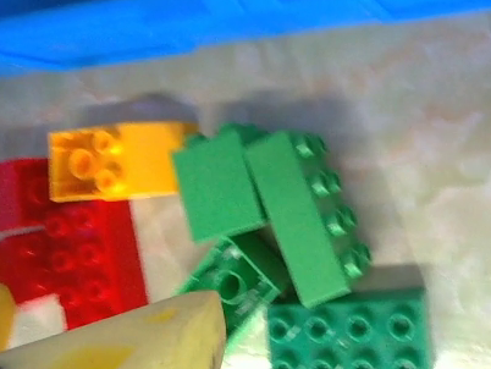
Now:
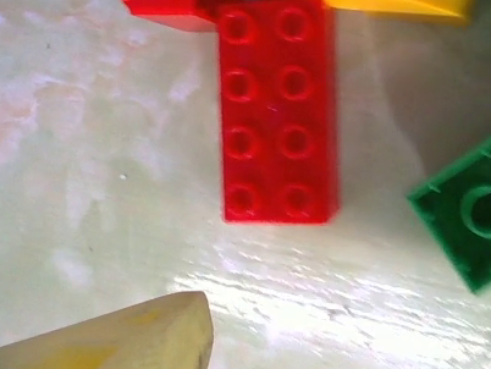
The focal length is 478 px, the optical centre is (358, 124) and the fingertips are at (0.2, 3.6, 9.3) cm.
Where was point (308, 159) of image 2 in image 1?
[105, 299]
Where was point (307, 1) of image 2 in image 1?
[89, 203]
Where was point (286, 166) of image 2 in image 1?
[94, 306]
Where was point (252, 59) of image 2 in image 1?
[65, 244]
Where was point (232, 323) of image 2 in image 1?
out of view
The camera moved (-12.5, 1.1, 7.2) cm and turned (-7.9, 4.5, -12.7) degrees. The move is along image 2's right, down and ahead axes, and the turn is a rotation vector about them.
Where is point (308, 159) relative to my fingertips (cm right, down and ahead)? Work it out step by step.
In image 1: (105, 299)
Lens distortion: small
With the camera's turn undone = (105, 299) rotated by (7.9, -4.5, 12.7) degrees = (38, 171)
Disparity in x = 38 - 308 = -270 px
Pixels from centre = 38 - 358 = -320 px
Depth = (focal length × move right - pixels from centre × move ahead) / disparity = (478 × (-12.5) - (-320) × 7.2) / (-270) = (-5975 - (-2304)) / (-270) = -3671 / (-270) = 13.6 cm
Right of the camera = (x - centre x) × depth / focal length = (308 - 358) × 13.6 / 478 = -1.4 cm
Down from the camera = (y - centre y) × depth / focal length = (159 - 124) × 13.6 / 478 = 1.0 cm
Offset = (right, down, depth) - fingertips = (-1.4, 1.0, 13.6) - (0.2, 3.6, 9.3) = (-1.6, -2.6, 4.3) cm
Would closing now pinch that exact spot? no
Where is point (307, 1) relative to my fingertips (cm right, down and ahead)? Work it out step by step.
In image 1: (89, 203)
Lens distortion: small
With the camera's turn undone = (89, 203) rotated by (7.9, -4.5, 12.7) degrees = (35, 71)
Disparity in x = 35 - 307 = -272 px
Pixels from centre = 35 - 358 = -323 px
Depth = (focal length × move right - pixels from centre × move ahead) / disparity = (478 × (-12.5) - (-323) × 7.2) / (-272) = (-5975 - (-2325.6)) / (-272) = -3649.4 / (-272) = 13.4 cm
Right of the camera = (x - centre x) × depth / focal length = (307 - 358) × 13.4 / 478 = -1.4 cm
Down from the camera = (y - centre y) × depth / focal length = (1 - 124) × 13.4 / 478 = -3.4 cm
Offset = (right, down, depth) - fingertips = (-1.4, -3.4, 13.4) - (0.2, 3.6, 9.3) = (-1.6, -7.0, 4.1) cm
Would closing now pinch that exact spot? no
